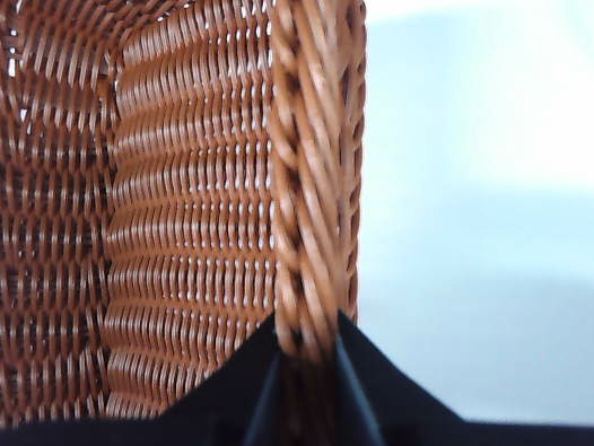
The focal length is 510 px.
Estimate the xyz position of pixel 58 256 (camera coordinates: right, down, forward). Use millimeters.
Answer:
(-118, 17, 255)

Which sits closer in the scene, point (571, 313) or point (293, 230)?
point (293, 230)

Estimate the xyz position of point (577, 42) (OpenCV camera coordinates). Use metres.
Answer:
(0.159, -0.103, 0.287)

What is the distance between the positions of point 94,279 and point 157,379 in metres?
0.067

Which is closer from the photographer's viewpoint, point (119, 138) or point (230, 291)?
point (230, 291)

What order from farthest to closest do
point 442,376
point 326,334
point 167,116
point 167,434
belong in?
point 442,376, point 167,116, point 326,334, point 167,434

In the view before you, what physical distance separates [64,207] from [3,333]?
6.5 cm

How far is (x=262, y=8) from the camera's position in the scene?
0.205m

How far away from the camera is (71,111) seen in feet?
0.853

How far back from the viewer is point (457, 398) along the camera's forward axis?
0.254 m

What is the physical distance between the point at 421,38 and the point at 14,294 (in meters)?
0.277

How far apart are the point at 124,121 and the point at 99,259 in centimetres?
7.2

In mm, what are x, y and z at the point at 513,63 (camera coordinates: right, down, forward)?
(128, -94, 300)

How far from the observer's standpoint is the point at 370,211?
0.306m

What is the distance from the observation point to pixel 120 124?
26.8 cm

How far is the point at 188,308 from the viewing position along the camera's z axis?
8.80 inches

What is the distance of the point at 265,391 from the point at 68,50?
0.730 ft

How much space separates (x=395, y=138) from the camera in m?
0.315

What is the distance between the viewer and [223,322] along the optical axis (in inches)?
8.26

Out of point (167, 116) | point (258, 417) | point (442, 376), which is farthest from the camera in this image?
point (442, 376)

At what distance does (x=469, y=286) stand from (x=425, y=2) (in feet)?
0.635

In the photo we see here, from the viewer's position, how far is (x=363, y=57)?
6.25 inches

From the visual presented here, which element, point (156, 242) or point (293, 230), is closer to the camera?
point (293, 230)
